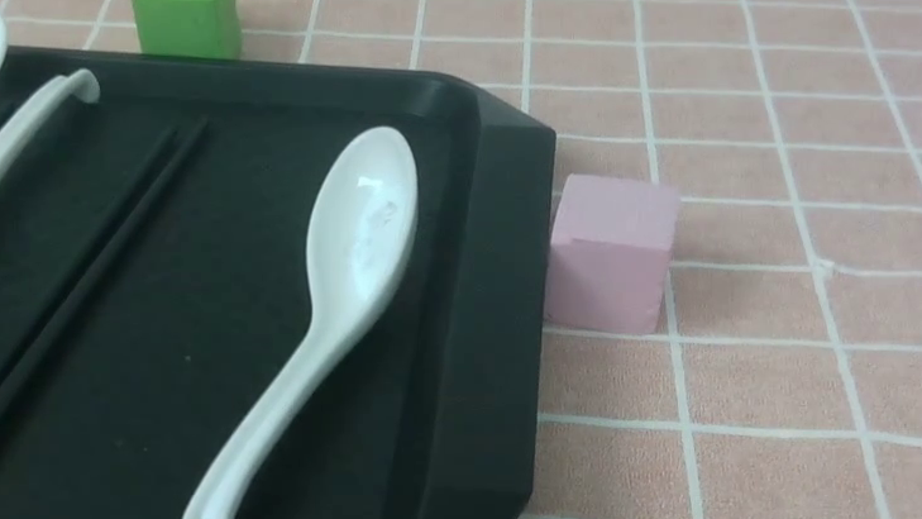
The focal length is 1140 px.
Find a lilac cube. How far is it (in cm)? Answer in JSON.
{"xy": [616, 212], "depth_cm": 36.8}
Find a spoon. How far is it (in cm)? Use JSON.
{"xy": [363, 215], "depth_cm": 38.4}
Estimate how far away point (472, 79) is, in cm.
50.4
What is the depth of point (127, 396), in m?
0.354
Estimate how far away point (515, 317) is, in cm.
33.8
